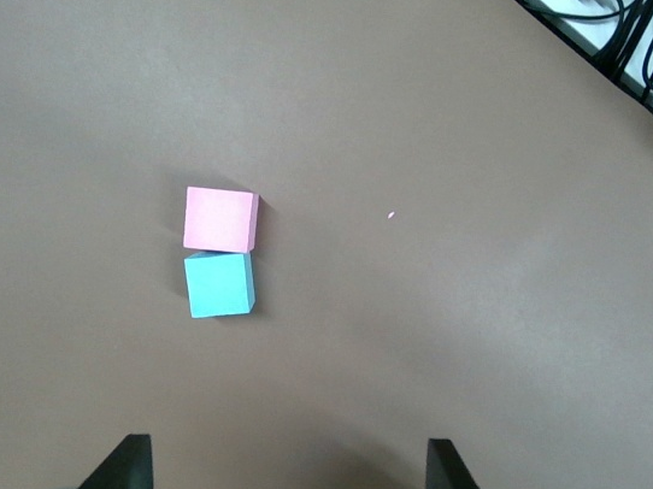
The small pink foam block @ (221, 217) is at a depth of four hundred fifty-six millimetres.
The light blue block @ (221, 281) is at a depth of four hundred sixty-seven millimetres.
To line the gripper up with the small pink foam block @ (221, 217), it needs to move eighty-six millimetres to the left.
Pointing the fingers straight at the light blue block @ (221, 281) calls for a shift of eighty-eight millimetres to the left and forty millimetres up.
For the jaws to point directly at the small pink foam block @ (221, 217), the camera frame direction is up.
